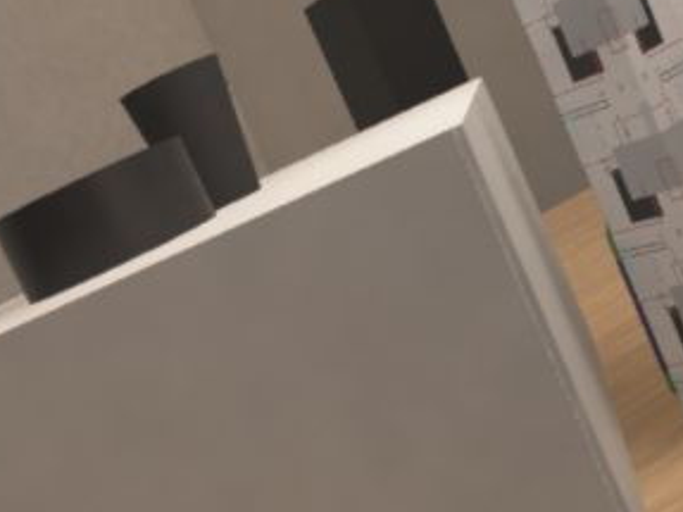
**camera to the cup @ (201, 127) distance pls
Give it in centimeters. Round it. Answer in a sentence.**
From the lens, the cup @ (201, 127) is about 67 cm away.

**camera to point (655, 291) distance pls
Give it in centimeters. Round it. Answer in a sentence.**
From the lens, point (655, 291) is about 61 cm away.

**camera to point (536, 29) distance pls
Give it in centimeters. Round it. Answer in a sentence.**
From the lens, point (536, 29) is about 60 cm away.

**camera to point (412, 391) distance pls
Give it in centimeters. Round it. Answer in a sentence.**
From the lens, point (412, 391) is about 43 cm away.

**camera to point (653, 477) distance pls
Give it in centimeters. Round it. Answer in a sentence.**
From the lens, point (653, 477) is about 59 cm away.

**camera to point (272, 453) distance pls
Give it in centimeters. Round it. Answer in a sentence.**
From the lens, point (272, 453) is about 44 cm away.

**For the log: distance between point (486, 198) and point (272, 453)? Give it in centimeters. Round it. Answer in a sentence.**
Measured in 3D, the distance from point (486, 198) to point (272, 453) is 13 cm.

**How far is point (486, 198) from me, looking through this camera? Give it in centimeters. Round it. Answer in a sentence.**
The z-distance from the camera to point (486, 198) is 42 cm.

